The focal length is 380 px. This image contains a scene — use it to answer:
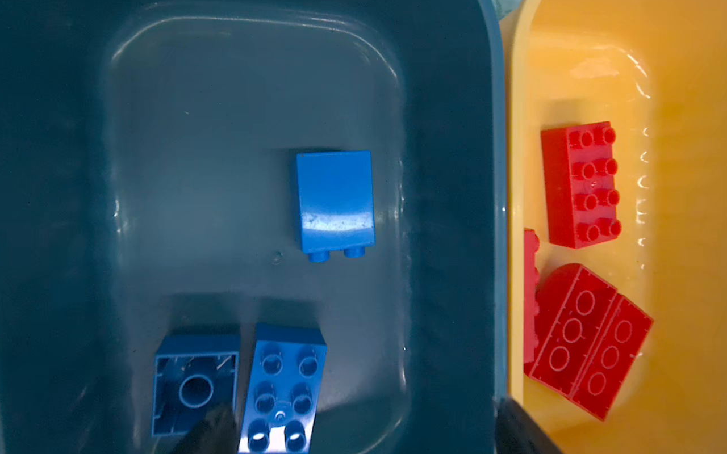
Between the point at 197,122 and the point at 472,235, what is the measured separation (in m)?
0.128

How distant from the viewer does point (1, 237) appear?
10.5cm

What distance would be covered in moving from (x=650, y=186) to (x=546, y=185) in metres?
0.080

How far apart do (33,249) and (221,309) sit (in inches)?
3.04

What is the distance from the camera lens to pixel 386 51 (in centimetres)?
18.3

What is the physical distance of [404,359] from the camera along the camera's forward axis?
0.208 m

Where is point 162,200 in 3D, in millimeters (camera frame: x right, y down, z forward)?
(-88, -12, 167)

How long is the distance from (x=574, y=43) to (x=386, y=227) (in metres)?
0.150

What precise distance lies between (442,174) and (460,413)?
0.100 meters

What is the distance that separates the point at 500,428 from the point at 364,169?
10.0cm

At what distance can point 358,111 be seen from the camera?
7.34 inches

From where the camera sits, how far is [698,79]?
213 millimetres

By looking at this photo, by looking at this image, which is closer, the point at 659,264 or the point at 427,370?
the point at 427,370

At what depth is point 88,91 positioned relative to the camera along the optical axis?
0.147 m

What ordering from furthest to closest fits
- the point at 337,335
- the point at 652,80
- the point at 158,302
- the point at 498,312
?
the point at 652,80 → the point at 337,335 → the point at 158,302 → the point at 498,312

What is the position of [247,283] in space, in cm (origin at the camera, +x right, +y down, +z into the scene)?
(-5.4, 2.4, 18.3)

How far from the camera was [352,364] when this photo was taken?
20.2cm

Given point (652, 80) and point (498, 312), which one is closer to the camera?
point (498, 312)

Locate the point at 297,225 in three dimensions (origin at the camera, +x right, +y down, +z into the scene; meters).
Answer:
(-0.027, -0.001, 0.160)

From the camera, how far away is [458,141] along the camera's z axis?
160 millimetres

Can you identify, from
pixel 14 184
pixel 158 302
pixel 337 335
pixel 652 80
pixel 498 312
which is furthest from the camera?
pixel 652 80

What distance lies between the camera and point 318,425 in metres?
0.201
